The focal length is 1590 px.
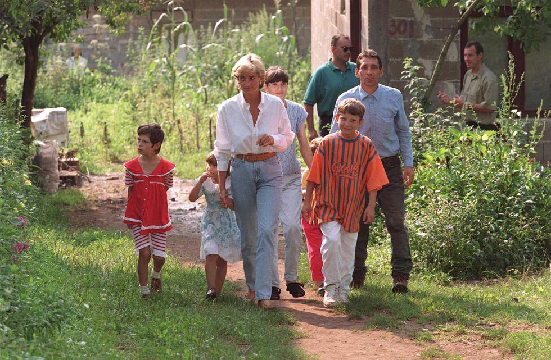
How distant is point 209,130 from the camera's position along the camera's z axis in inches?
1067

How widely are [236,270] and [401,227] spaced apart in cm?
302

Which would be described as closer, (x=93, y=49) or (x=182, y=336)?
(x=182, y=336)

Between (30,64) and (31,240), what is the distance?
9006 mm

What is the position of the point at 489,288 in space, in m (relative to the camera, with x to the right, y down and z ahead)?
(1.78, 0.90, 13.27)

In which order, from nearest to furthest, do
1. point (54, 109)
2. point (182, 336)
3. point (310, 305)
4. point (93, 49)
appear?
point (182, 336) < point (310, 305) < point (54, 109) < point (93, 49)

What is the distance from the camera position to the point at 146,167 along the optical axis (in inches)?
473

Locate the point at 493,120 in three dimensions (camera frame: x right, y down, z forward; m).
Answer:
(2.45, -0.67, 17.89)

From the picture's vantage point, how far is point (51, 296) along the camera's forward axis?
30.1 ft

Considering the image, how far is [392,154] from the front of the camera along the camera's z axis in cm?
1291

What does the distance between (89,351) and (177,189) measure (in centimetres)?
1462

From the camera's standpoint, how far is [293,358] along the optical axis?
9992 mm

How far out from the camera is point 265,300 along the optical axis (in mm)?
11875

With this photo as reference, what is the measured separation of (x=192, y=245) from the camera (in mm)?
17687

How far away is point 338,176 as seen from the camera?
12094mm

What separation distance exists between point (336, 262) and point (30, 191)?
4513 millimetres

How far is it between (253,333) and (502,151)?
569 cm

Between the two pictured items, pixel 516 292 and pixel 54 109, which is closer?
pixel 516 292

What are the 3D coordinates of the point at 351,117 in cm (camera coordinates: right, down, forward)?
(57, -47, 1191)

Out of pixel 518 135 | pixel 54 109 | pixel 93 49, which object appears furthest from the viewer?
pixel 93 49

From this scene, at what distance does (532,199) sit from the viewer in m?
14.8

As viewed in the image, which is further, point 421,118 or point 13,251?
point 421,118

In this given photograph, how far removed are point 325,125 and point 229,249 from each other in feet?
13.8
